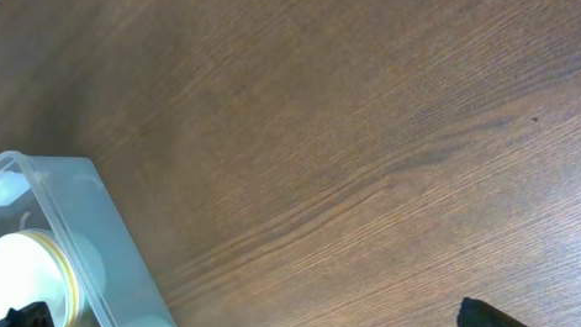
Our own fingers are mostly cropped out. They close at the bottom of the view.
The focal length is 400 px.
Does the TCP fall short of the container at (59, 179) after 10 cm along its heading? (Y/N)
Y

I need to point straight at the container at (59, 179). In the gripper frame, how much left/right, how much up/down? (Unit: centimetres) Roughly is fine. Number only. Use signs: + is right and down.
[-18, 9]

